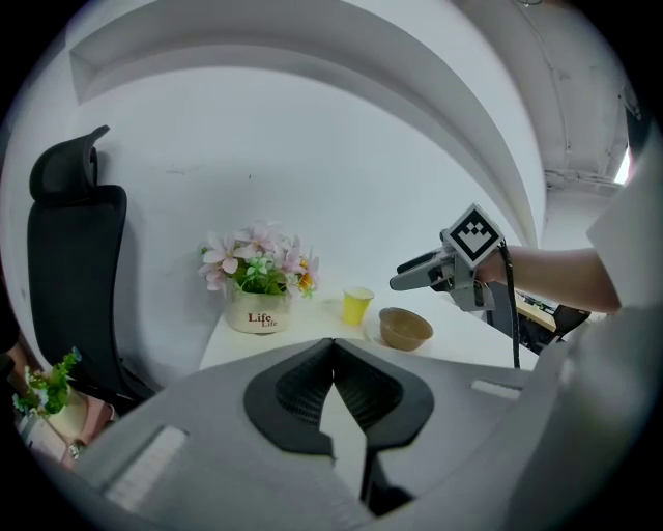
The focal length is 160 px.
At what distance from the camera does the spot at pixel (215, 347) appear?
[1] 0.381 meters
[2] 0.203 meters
[2]
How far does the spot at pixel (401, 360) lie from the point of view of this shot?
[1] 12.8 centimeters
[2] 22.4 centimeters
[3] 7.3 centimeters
[3]
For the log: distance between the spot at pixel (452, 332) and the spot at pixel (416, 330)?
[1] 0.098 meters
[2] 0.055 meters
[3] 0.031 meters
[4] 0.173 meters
[4]
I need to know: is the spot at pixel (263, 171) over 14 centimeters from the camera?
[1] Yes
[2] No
[1]
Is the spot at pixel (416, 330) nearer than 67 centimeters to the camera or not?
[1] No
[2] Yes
[2]
